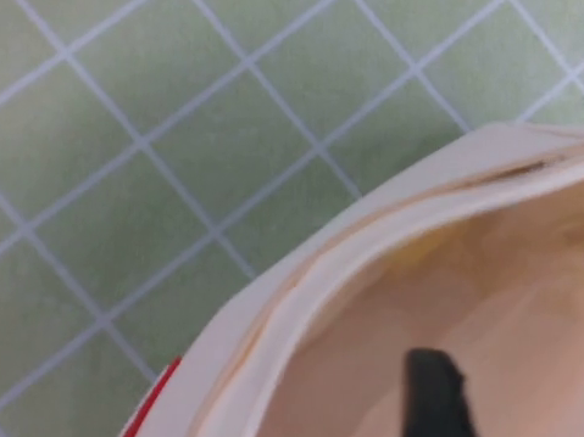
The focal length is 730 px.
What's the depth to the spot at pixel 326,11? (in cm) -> 26.2 cm
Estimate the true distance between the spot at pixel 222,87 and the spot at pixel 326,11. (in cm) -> 4.7 cm
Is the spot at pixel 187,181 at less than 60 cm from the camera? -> yes
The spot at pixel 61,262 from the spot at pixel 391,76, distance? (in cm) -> 13.0 cm
